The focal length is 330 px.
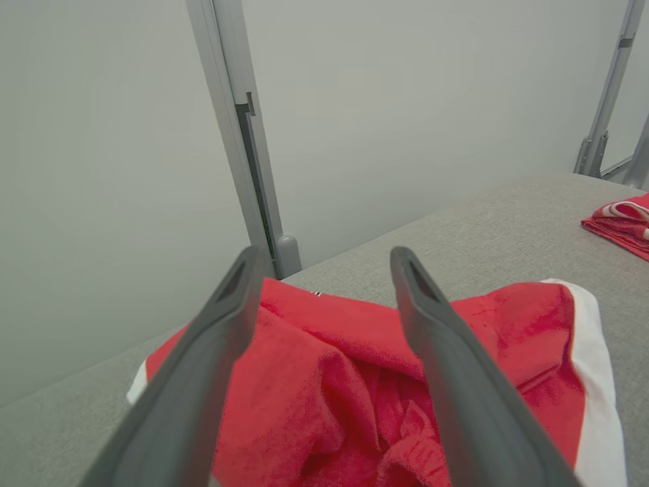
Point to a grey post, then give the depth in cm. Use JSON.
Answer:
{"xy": [243, 136], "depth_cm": 52.5}

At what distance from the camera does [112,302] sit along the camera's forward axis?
531 mm

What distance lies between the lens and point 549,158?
936 mm

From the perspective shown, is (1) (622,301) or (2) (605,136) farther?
(2) (605,136)

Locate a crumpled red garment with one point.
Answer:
[324,379]

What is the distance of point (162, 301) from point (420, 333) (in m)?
0.580

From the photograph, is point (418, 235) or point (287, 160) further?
point (287, 160)

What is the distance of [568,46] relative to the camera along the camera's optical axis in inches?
29.44

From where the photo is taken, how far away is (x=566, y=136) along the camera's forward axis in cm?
92.6

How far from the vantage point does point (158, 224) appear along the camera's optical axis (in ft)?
1.666

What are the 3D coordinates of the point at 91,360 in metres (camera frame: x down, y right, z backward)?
(0.195, -0.387, -0.556)

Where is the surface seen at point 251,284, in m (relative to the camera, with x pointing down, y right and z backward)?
(0.011, -0.019, -0.088)

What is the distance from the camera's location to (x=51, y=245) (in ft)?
1.484

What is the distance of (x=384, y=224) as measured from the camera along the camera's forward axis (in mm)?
744

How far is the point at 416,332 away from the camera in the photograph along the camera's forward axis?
8.2 cm

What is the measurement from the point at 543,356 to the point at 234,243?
0.490m

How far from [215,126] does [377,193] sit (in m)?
0.350

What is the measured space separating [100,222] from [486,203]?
0.534 m

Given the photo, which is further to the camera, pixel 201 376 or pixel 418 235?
pixel 418 235
